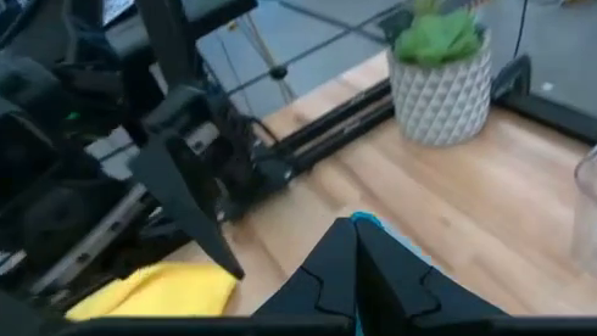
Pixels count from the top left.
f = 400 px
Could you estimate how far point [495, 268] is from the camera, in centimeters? Approximately 39.2 cm
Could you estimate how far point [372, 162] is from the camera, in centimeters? Approximately 55.9 cm
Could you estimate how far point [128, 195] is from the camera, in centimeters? Approximately 21.3 cm
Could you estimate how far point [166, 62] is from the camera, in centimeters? Approximately 44.9 cm
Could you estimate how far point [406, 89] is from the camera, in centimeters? Approximately 51.0 cm
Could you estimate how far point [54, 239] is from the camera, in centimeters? Approximately 19.4 cm
